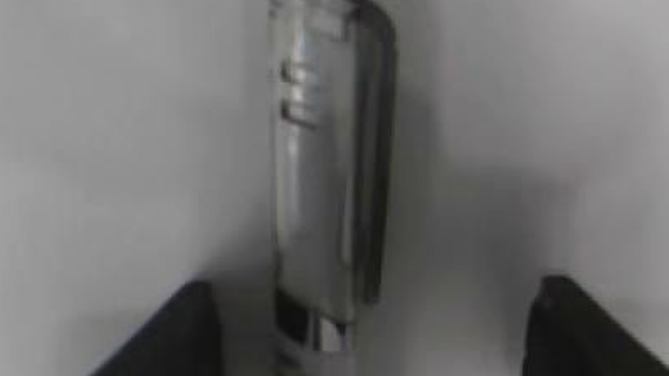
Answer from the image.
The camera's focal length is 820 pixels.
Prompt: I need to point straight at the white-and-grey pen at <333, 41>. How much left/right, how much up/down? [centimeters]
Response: 0.4 centimetres to the left, 4.3 centimetres up

